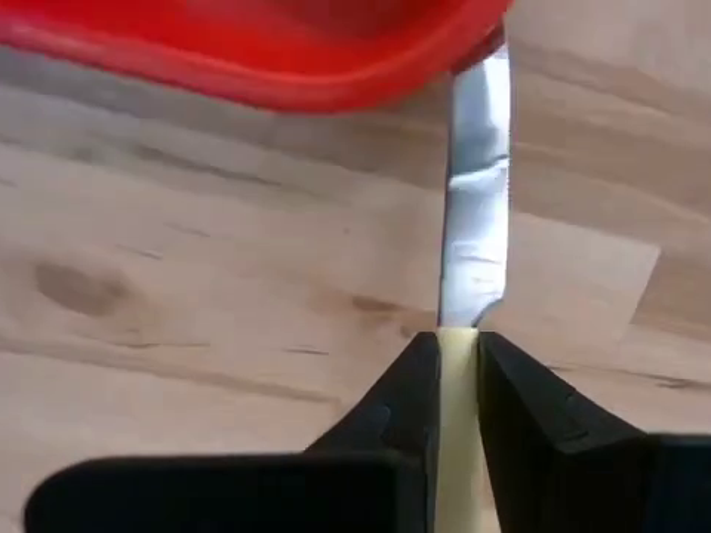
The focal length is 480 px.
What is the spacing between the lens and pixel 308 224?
170 mm

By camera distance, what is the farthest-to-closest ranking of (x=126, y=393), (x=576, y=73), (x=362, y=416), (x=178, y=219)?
(x=126, y=393) → (x=178, y=219) → (x=576, y=73) → (x=362, y=416)

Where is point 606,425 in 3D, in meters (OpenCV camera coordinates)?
(0.033, 0.021, 0.060)

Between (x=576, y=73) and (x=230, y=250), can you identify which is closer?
(x=576, y=73)

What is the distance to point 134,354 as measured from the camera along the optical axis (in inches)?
7.43

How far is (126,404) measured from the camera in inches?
7.71

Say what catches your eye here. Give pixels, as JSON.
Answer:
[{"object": "metal blade", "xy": [476, 193]}]

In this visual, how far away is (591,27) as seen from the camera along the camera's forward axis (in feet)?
0.476

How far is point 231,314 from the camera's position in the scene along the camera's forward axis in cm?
18.2

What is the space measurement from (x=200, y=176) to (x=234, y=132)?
1.9 centimetres

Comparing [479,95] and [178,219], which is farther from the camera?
[178,219]

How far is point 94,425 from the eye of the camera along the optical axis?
0.654 ft

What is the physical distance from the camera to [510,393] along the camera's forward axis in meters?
0.072

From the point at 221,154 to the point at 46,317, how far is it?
0.089m

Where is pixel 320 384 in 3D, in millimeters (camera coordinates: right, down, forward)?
(-13, 46, 190)

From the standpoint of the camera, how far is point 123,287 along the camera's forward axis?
0.180 m

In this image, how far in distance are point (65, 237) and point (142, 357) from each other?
50 mm

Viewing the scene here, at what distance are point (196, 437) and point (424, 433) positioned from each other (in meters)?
0.161
